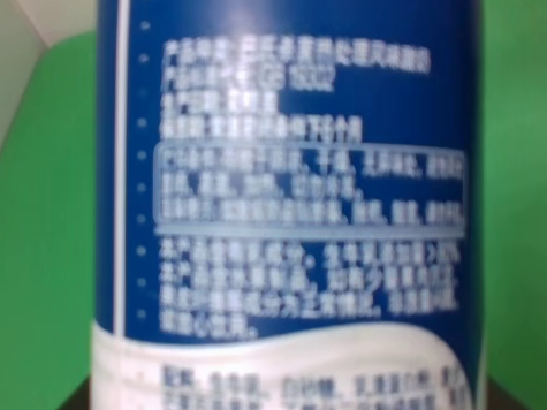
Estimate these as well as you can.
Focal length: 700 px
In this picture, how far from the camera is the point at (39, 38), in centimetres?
65.8 cm
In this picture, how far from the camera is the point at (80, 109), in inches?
22.4 in
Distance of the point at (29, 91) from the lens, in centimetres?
61.8 cm
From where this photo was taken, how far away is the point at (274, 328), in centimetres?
7.1 cm
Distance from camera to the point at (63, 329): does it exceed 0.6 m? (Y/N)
N
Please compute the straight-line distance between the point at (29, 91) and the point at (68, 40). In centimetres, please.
6.6 cm
